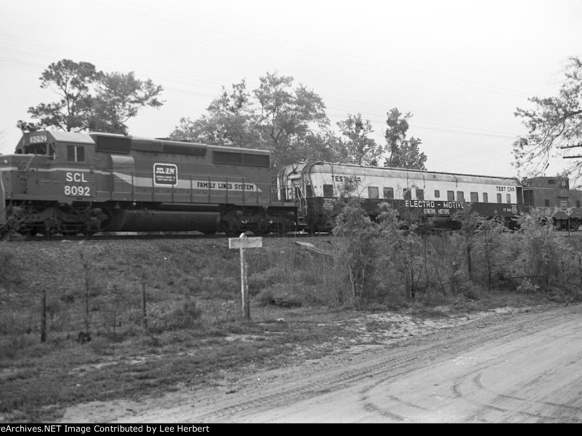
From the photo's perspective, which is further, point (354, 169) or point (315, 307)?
point (354, 169)

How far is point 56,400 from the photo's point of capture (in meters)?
6.83

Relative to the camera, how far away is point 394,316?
1423cm

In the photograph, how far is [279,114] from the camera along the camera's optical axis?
134 feet

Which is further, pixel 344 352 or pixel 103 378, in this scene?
pixel 344 352

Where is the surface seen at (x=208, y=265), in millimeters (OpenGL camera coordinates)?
(-2680, -1548, -18621)

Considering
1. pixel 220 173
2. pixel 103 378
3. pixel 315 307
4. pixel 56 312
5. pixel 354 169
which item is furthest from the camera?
pixel 354 169

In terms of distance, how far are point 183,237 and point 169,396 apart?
14280 millimetres

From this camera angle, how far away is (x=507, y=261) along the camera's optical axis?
20.8 m

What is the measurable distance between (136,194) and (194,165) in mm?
2953

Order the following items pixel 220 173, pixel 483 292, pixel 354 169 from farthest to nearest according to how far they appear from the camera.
pixel 354 169, pixel 220 173, pixel 483 292

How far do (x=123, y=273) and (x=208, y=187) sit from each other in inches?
279

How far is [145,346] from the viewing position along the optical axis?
9.93 meters

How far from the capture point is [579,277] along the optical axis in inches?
903

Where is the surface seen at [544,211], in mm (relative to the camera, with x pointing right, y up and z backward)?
(9836, 245, -22436)

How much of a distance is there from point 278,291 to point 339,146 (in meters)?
29.8

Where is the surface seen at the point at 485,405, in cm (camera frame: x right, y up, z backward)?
(218, -211, -648)

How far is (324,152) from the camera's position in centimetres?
4155

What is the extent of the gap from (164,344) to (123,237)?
10.1 m

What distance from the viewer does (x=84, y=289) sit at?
14297 mm

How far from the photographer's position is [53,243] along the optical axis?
17.0 m

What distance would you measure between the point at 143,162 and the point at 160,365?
14194mm

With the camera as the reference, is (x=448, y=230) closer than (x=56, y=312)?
No
